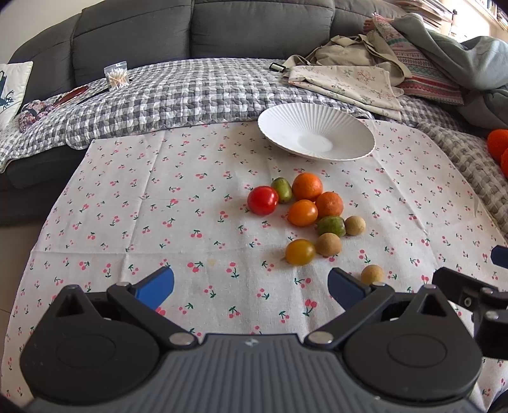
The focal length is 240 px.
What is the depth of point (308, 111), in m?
0.458
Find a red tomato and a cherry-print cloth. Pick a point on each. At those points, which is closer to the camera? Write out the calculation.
Red tomato: pixel (263, 198), depth ≈ 29.0 cm
Cherry-print cloth: pixel (145, 202), depth ≈ 32.1 cm
Depths: 29.0 < 32.1
Closer to the camera: red tomato
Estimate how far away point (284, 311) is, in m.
0.219
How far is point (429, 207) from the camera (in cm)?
31.2
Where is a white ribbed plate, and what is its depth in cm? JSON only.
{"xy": [311, 131], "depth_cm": 44.4}
